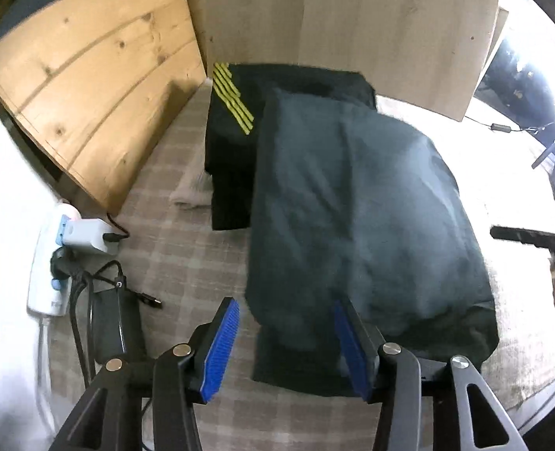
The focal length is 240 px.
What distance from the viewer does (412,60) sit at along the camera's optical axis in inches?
9.74

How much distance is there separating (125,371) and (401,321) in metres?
0.132

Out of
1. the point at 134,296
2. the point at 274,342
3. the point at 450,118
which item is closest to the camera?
the point at 274,342

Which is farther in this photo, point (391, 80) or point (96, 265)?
point (391, 80)

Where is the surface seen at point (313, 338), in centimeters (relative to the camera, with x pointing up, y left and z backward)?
(-5.6, -1.8, -10.9)

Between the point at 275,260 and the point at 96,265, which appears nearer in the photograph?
the point at 275,260

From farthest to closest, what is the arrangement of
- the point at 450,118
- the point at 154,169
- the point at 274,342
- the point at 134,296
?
1. the point at 450,118
2. the point at 154,169
3. the point at 134,296
4. the point at 274,342

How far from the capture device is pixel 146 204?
0.195 meters

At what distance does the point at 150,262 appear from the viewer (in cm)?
16.9

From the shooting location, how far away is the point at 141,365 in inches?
2.35

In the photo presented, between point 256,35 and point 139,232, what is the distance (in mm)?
283

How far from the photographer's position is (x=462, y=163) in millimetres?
243

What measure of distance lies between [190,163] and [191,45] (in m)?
0.221

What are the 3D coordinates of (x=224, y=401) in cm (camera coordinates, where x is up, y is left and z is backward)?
(-11.4, 3.6, -12.4)

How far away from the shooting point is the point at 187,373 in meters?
0.060

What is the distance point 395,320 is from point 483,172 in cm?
28.6

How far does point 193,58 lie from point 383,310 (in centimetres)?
39.4

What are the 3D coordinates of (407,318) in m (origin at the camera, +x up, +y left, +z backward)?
(-0.051, -0.072, -0.113)

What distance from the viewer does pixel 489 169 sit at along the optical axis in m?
0.246

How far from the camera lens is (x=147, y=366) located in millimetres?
60

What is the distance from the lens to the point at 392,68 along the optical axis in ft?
0.870

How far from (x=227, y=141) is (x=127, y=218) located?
0.372 ft
